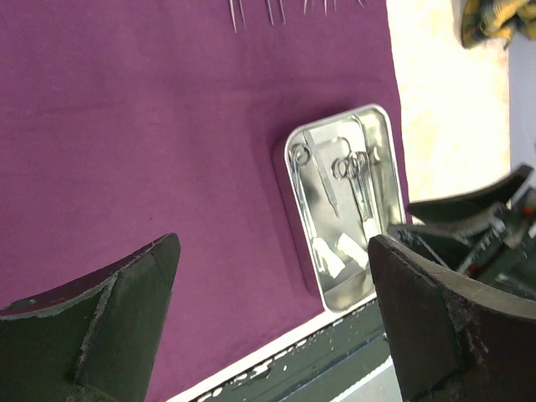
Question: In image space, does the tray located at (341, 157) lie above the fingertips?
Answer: Yes.

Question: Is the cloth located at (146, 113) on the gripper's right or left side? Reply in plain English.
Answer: With the gripper as reference, the cloth located at (146, 113) sits to the left.

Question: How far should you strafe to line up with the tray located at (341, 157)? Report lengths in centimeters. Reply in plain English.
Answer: To be in line with the tray located at (341, 157), the fingertips should slide 8.9 centimeters right.

